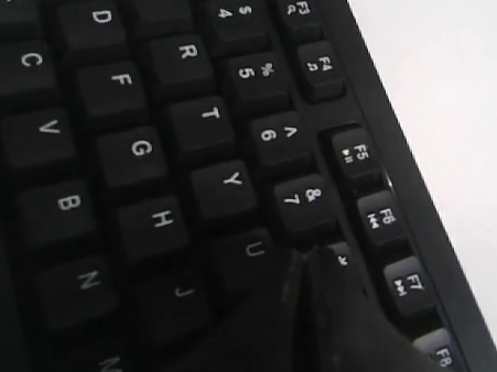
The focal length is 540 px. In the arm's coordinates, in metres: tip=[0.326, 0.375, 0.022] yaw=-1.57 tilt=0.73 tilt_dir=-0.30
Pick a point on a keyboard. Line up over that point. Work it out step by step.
Keyboard: pixel (143, 87)
Where the gripper would land: (286, 319)
Offset right in the image ~ -0.039 m
Offset up in the image ~ 0.057 m
Image right, in the arm's axes = (cos(yaw), sin(yaw)) = (cos(-1.57), sin(-1.57)) = (0.001, -1.000)
Image up, in the arm's axes = (-sin(yaw), cos(yaw)) = (1.000, 0.001)
Move = offset right * image right + offset up * image up = -0.039 * (0.001, -1.000) + 0.057 * (1.000, 0.001) = (0.057, 0.039) m
Goal = tip + move = (0.326, 0.375) + (0.057, 0.039) = (0.383, 0.414) m
Length of the move = sqrt(0.057**2 + 0.039**2) = 0.069 m
Lined up before the move (within 0.02 m)? 0.069 >= 0.02, so no
